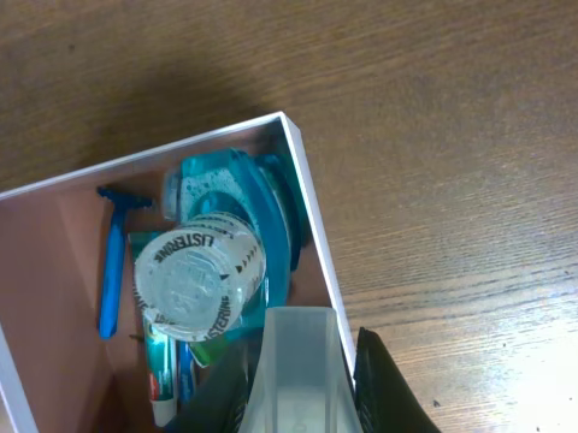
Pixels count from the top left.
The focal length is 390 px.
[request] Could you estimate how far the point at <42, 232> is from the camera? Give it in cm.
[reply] about 26.8 cm
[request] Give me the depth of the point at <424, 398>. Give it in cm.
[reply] about 28.5 cm
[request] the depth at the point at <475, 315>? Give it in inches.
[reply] about 10.7 in
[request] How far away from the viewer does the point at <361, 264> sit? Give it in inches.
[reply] about 10.9 in
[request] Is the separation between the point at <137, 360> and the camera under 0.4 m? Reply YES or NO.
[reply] YES
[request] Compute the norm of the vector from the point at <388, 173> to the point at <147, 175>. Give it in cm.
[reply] about 16.9 cm
